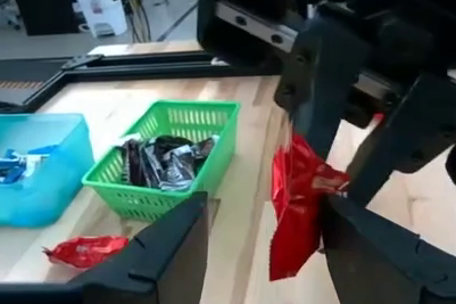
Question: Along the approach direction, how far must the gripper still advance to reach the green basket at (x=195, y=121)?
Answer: ~32.3 cm

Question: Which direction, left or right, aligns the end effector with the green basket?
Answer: Left

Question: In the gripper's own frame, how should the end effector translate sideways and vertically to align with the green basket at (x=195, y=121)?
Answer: 5.5 cm left, 6.9 cm down

